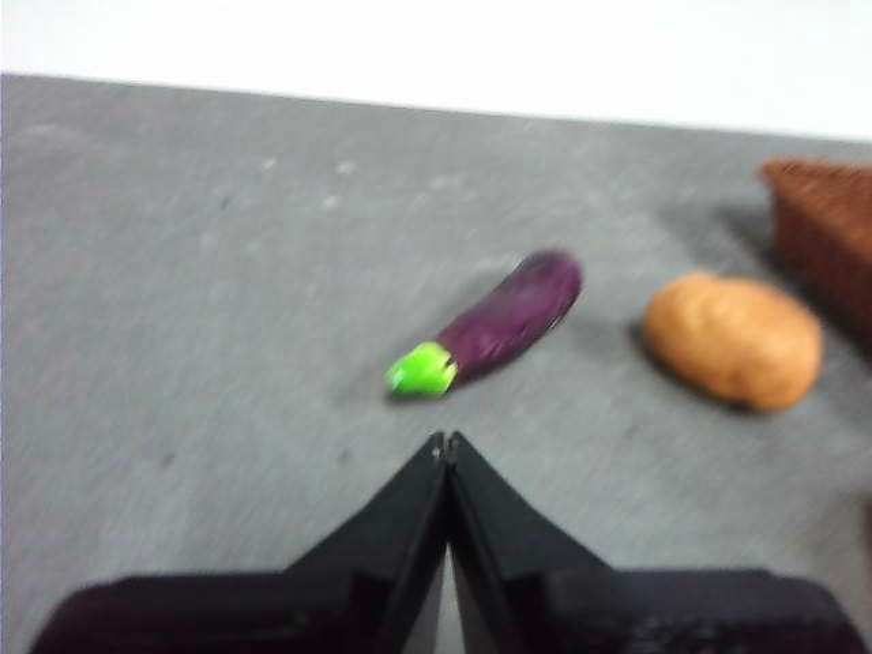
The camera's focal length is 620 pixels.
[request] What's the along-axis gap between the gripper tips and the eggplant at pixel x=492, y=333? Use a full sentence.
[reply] Depth-wise, along the approach, the eggplant at pixel x=492, y=333 lies in front of the fingers by 18.5 centimeters.
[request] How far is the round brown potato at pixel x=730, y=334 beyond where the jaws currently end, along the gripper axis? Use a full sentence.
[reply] To be level with the round brown potato at pixel x=730, y=334, the gripper must still advance 18.1 centimeters.
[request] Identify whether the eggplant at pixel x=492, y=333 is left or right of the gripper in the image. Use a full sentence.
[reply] In this image, the eggplant at pixel x=492, y=333 sits on the gripper's right.
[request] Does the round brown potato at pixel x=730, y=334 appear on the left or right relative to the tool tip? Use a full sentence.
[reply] The round brown potato at pixel x=730, y=334 lies to the gripper's right.
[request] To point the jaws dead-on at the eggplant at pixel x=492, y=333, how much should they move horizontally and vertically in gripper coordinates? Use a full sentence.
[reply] The alignment correction needed for the eggplant at pixel x=492, y=333 in the gripper's own frame is 2.4 centimeters right and 4.3 centimeters down.
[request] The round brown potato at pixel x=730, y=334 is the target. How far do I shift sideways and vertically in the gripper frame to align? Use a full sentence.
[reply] The alignment correction needed for the round brown potato at pixel x=730, y=334 in the end effector's frame is 14.5 centimeters right and 4.2 centimeters down.
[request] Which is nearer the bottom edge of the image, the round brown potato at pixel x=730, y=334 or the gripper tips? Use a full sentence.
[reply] The gripper tips are nearer the bottom of the image than the round brown potato at pixel x=730, y=334.
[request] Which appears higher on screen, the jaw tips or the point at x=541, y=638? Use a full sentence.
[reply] In the picture, the jaw tips appear higher than the point at x=541, y=638.
